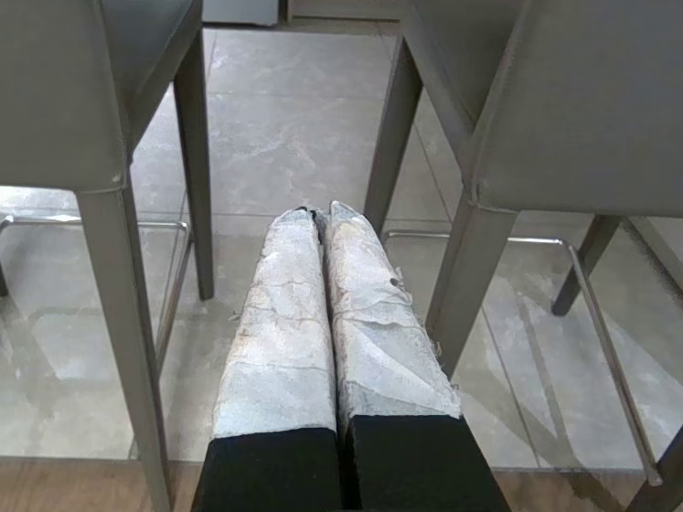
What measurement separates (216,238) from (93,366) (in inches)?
15.35

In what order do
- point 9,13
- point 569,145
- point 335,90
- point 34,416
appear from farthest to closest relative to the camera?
1. point 335,90
2. point 34,416
3. point 569,145
4. point 9,13

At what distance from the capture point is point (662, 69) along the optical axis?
419mm

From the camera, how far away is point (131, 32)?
57.9 cm

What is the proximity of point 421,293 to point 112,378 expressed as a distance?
0.60 m

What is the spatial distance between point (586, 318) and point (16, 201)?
1.20m

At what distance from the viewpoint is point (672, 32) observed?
0.40 metres

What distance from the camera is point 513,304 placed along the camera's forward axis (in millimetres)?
1182

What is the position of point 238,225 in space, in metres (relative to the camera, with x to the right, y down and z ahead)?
(-0.226, -0.065, 1.263)

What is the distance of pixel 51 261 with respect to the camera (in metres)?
1.10

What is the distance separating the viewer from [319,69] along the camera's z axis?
1.88 m

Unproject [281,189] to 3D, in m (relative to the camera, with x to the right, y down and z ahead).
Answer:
(-0.145, -0.153, 1.377)

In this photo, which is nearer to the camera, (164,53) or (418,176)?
(164,53)

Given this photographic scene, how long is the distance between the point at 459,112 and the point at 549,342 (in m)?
0.69

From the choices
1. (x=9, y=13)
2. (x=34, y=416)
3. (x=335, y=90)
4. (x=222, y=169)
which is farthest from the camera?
(x=335, y=90)

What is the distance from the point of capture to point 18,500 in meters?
0.76

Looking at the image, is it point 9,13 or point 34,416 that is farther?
point 34,416

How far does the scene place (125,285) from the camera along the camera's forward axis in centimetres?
51.8

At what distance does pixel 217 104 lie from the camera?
164.7 cm

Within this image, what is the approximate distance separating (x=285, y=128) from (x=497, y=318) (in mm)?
771

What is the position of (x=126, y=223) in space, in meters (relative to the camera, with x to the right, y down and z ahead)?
(-0.181, -0.027, 0.480)

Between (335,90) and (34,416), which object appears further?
(335,90)

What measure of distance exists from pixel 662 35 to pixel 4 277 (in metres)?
1.03
